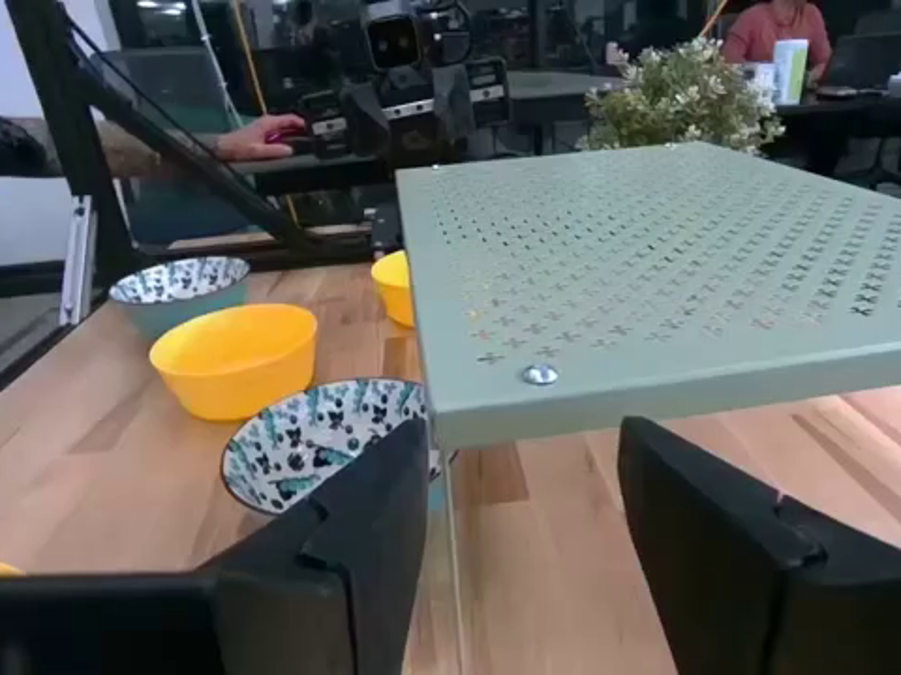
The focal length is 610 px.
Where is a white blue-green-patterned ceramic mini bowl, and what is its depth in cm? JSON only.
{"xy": [184, 278], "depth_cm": 60.4}
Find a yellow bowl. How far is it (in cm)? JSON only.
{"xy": [256, 368], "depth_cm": 40.9}
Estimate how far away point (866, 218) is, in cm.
26.0
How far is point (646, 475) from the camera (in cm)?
9.0
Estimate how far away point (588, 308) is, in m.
0.20
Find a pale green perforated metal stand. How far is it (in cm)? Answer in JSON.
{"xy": [710, 280], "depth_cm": 21.0}
